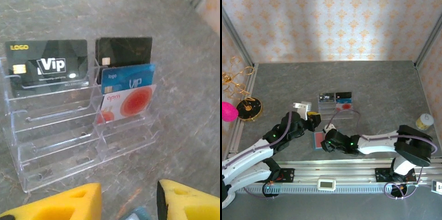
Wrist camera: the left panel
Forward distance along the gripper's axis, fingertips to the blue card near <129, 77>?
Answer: about 21.1 centimeters
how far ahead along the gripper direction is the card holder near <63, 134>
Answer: about 18.1 centimeters
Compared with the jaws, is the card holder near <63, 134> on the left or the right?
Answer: left
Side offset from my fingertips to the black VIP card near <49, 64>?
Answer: 8.3 centimeters left
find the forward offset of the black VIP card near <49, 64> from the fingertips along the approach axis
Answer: about 16.0 centimeters
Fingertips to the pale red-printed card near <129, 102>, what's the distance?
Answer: about 21.4 centimeters
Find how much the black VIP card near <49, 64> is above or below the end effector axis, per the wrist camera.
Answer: 1.3 centimeters up
